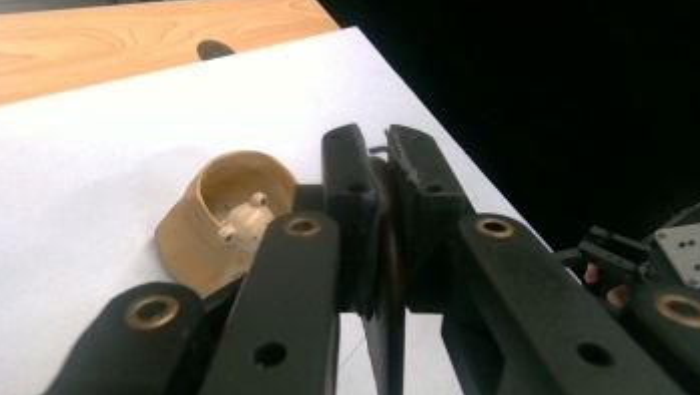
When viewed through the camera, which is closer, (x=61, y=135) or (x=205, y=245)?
(x=205, y=245)

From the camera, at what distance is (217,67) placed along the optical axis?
0.44m

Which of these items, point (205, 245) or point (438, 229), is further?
point (205, 245)

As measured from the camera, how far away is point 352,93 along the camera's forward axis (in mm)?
551

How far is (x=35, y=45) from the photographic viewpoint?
1.175 feet

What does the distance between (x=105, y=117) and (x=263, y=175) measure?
0.14 metres

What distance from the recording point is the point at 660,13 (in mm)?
955

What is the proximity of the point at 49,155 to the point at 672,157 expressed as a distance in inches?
49.44

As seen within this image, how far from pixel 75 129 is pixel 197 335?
323 millimetres

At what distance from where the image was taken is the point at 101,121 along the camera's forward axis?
33.5cm

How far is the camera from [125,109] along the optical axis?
0.35 meters

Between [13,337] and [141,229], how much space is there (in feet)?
0.32

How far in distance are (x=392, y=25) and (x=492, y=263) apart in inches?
50.76

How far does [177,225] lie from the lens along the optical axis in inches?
10.88

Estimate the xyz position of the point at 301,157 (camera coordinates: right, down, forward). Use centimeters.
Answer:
(-4.9, -4.0, 44.1)

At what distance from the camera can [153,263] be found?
301 millimetres

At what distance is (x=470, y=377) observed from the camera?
0.253 feet

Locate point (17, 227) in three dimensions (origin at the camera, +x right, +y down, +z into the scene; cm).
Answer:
(-20.6, 1.9, 26.4)

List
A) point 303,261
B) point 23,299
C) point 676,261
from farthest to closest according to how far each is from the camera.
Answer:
point 676,261 → point 23,299 → point 303,261

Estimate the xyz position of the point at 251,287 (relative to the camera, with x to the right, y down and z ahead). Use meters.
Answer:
(-0.015, 0.014, 0.066)

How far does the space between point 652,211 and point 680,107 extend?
0.28m

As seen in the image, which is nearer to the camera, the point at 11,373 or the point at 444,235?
the point at 444,235

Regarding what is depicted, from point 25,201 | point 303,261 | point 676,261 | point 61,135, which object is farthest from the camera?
point 676,261
